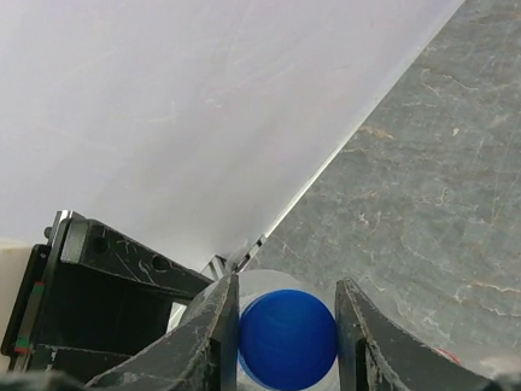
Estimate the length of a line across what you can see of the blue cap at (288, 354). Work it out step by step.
Real size: about 2.9 cm
Endpoints: (288, 290), (288, 390)
Size in pixels = 390 - 290 = 100 px
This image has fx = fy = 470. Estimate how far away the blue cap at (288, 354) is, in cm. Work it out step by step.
Depth = focal length * real size / size in pixels = 470 * 2.9 / 100 = 13.6 cm
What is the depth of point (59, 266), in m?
0.207
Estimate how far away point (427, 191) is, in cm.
54.0
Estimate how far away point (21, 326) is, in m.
0.202
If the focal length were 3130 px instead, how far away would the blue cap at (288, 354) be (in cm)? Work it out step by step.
Depth = focal length * real size / size in pixels = 3130 * 2.9 / 100 = 90.8 cm
